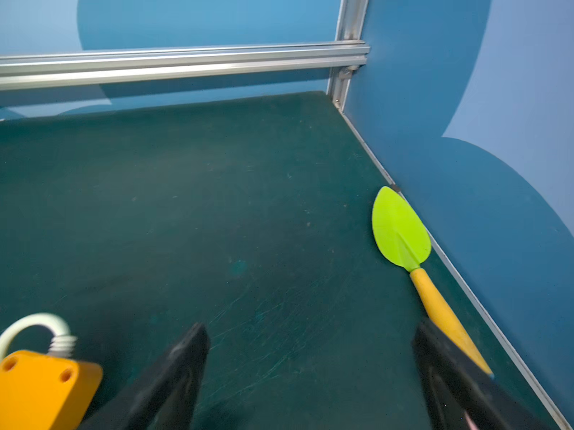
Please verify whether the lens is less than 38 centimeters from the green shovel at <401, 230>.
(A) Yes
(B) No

(A) Yes

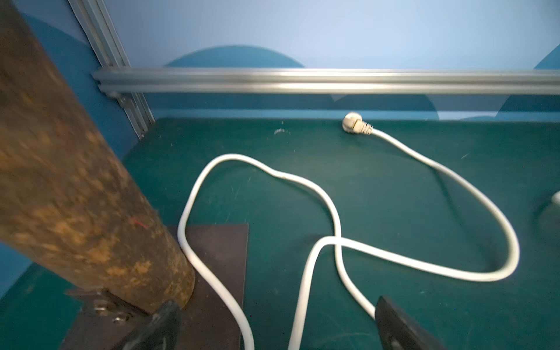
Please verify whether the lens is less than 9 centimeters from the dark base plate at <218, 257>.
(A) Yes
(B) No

(B) No

